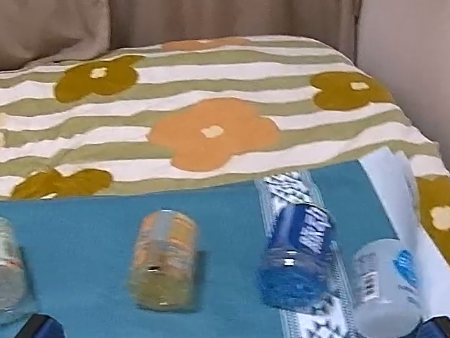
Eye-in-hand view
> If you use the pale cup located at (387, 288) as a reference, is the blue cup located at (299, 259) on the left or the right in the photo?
left
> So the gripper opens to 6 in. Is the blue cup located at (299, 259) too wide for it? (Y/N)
N
